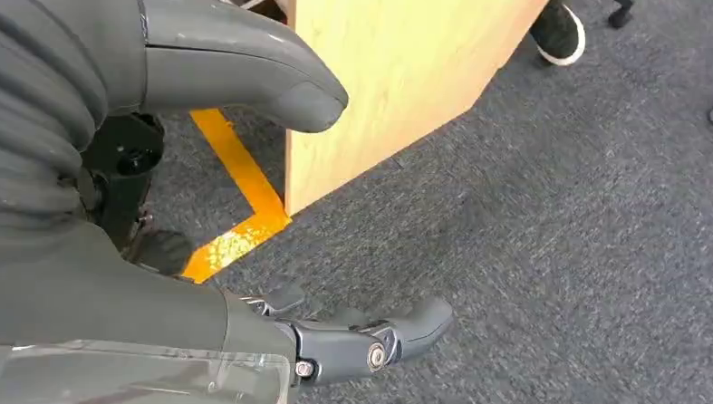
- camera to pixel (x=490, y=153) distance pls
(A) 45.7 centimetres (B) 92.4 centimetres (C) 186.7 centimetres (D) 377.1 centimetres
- (B)
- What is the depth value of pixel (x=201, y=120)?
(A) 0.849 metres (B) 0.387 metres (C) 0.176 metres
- (A)
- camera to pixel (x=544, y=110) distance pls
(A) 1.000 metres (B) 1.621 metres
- (A)
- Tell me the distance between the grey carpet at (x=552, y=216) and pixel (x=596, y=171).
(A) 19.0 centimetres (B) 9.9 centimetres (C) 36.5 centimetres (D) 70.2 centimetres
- (A)
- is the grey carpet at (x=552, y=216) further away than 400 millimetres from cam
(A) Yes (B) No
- (A)
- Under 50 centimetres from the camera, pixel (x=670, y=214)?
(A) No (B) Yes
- (A)
